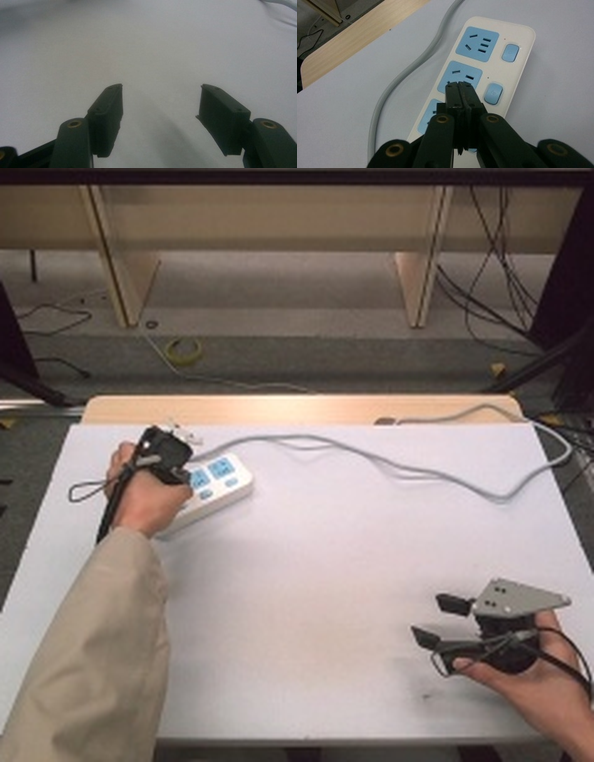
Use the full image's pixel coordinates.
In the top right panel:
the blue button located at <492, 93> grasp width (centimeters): 1.2
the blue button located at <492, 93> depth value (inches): 5.1
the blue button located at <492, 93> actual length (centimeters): 1.8
